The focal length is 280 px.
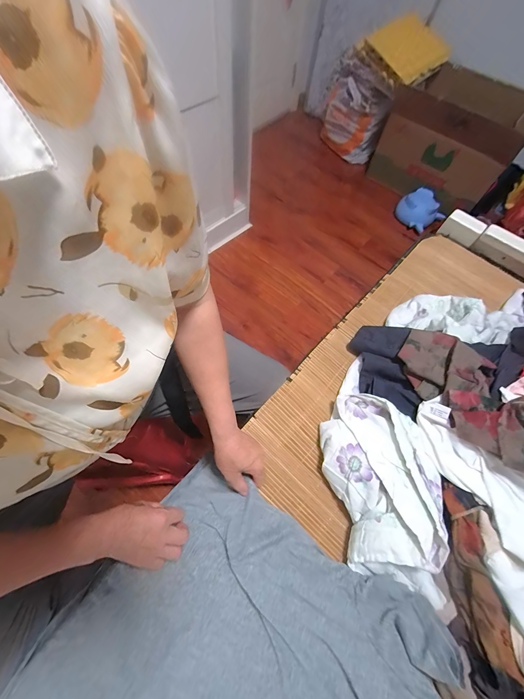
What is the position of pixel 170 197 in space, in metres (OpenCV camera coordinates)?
(-0.071, -0.118, 0.218)

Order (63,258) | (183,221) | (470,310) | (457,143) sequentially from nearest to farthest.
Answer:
(63,258), (183,221), (470,310), (457,143)

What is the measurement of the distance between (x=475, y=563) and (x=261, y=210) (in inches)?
59.91

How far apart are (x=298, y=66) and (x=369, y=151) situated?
105.2 centimetres

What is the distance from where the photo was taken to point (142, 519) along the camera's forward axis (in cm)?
39.7

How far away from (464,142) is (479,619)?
1.523 metres

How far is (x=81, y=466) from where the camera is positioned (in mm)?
309

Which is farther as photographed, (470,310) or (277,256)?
(277,256)

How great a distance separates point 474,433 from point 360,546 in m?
0.262

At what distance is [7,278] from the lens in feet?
0.551

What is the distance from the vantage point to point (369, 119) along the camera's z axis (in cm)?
147.6

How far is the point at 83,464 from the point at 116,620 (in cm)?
27.8

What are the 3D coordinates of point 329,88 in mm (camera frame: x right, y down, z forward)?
(417, -1614, 1727)

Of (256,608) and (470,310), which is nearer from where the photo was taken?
(256,608)

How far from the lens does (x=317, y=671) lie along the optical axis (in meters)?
0.398

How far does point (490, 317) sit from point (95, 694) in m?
0.956

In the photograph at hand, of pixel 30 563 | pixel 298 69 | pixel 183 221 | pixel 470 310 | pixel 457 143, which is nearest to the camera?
pixel 183 221

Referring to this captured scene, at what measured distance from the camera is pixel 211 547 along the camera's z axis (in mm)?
455

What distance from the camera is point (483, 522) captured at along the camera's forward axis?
1.474 feet

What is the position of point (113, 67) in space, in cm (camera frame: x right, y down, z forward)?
(-8.0, -15.3, 15.1)

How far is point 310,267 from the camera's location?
1.269 metres

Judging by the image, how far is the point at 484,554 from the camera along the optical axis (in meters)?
0.427

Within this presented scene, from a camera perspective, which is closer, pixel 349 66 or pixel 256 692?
pixel 256 692
